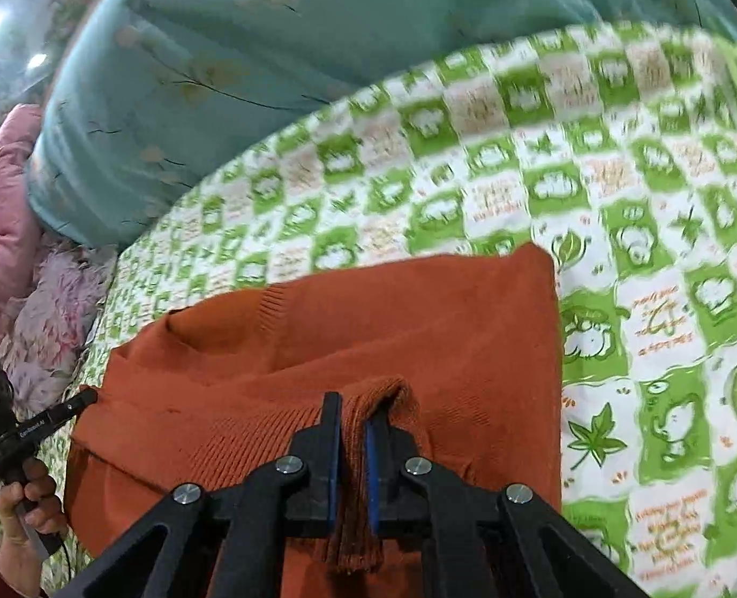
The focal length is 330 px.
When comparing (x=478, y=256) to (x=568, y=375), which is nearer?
(x=568, y=375)

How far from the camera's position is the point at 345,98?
267 mm

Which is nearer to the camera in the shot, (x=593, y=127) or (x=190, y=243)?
(x=593, y=127)

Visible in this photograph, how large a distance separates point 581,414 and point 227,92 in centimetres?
38.0

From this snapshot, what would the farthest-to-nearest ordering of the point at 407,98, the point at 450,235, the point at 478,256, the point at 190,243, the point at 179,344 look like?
1. the point at 190,243
2. the point at 179,344
3. the point at 407,98
4. the point at 450,235
5. the point at 478,256

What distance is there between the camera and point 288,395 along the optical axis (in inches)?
7.32

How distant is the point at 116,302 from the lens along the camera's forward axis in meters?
0.434

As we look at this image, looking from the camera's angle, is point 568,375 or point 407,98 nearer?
point 568,375

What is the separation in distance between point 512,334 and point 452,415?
41 millimetres

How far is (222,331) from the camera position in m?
0.235

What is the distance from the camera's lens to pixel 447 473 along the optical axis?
0.074 metres

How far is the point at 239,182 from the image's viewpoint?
1.018ft

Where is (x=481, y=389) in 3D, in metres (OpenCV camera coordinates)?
(0.044, 0.035, 0.121)

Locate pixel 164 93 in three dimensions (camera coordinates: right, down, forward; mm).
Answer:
(-217, -232, 259)

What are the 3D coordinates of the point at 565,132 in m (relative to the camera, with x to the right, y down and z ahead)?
(0.143, -0.121, 0.186)

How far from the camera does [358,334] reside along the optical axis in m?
0.183

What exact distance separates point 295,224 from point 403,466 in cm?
23.5

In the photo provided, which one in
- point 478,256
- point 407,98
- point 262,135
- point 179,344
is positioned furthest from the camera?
point 262,135

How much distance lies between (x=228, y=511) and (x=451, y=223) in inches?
7.52

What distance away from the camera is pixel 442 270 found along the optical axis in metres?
0.177

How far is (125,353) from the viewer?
32.3 centimetres

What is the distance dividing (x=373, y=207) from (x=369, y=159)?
0.050 m

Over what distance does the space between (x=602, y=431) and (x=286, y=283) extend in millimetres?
202
